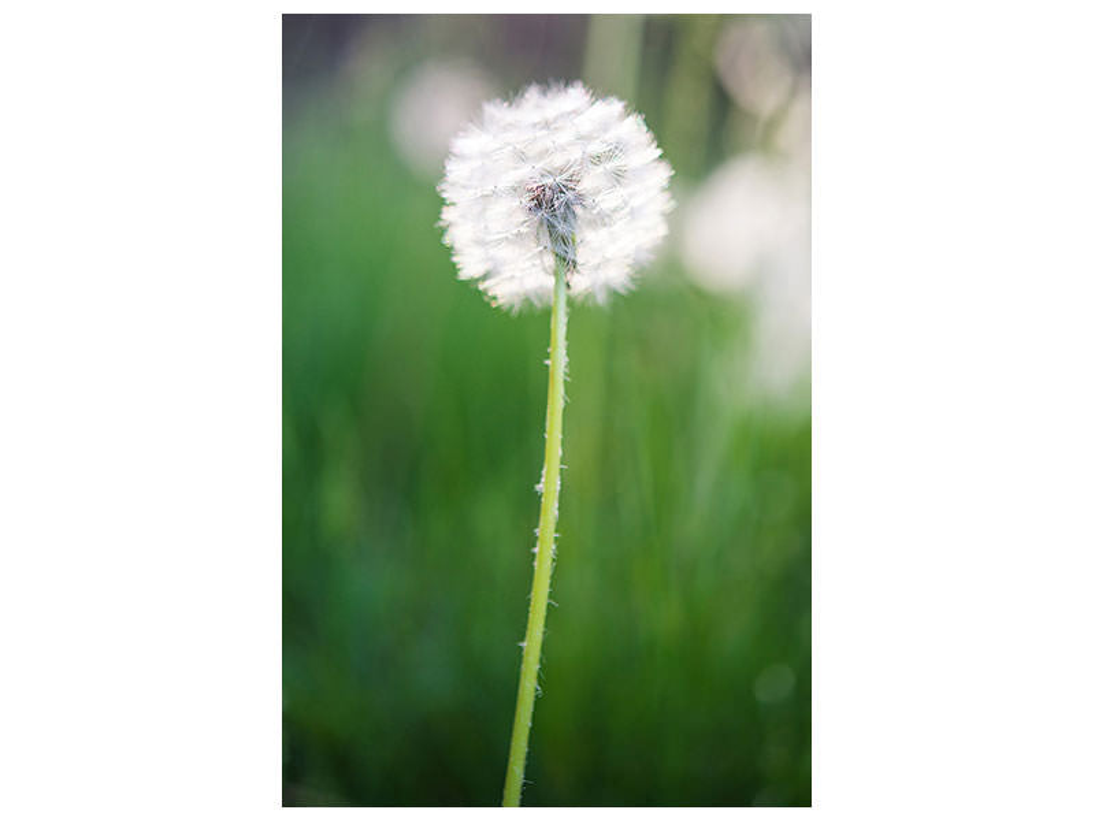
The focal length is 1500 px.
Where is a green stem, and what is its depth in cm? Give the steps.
Location: (544, 542)
Endpoints: (515, 805), (564, 263)
Apparent span = sqrt((564 - 515)^2 + (805 - 263)^2) = 544 px
True span ≈ 10.5 cm
Distance from the camera = focal length * true span / apparent span = 1500 * 10.5 / 544 = 29.0 cm
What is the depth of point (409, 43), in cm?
40.2
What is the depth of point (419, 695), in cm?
39.6
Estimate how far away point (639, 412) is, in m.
0.41
